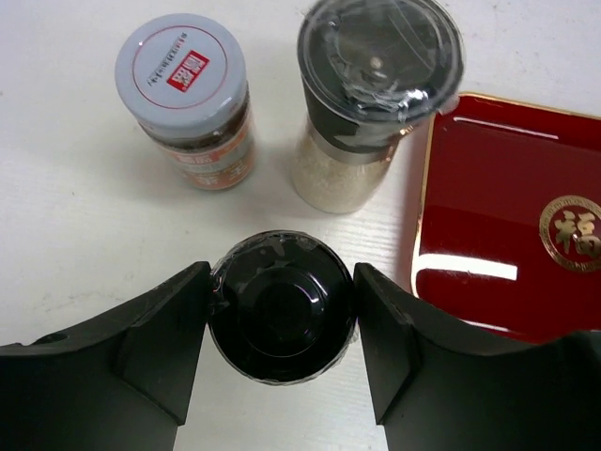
Operator: What's the distance from my viewpoint to the surface at 357,247?
Robot: 9.9 inches
Operator: From the camera, how far is the surface at 69,284?
Robot: 9.5 inches
Operator: So which is further, the surface at 386,70 or the surface at 578,303?
Robot: the surface at 578,303
